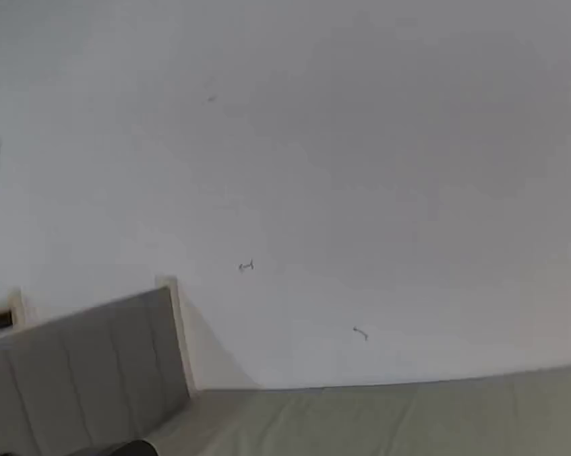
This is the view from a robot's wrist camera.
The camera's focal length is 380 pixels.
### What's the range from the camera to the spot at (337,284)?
I'd say 109.1 cm.

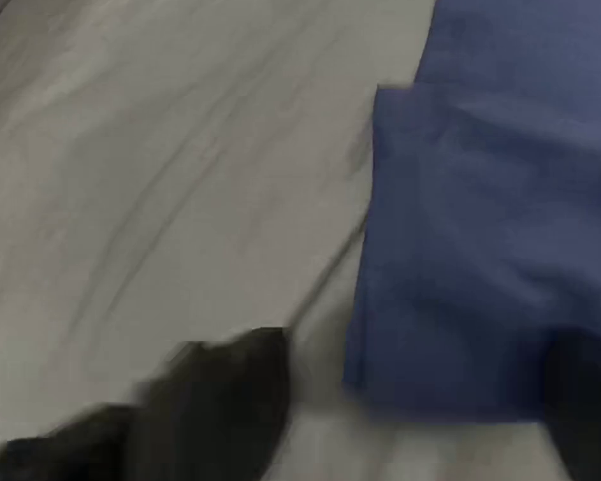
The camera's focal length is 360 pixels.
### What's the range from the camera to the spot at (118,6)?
I'd say 22.3 cm.

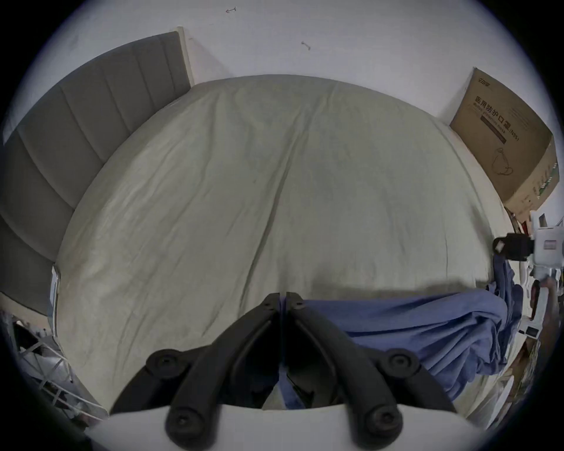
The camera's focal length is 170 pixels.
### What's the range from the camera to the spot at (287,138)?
I'd say 26.1 cm.

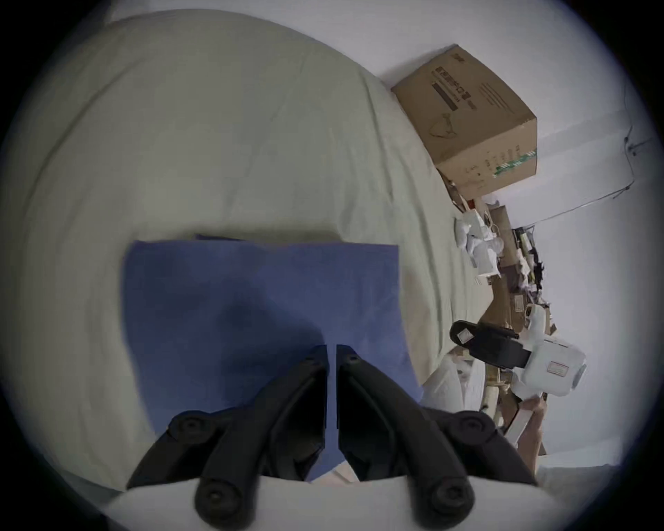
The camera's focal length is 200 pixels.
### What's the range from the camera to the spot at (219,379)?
I'd say 9.7 cm.

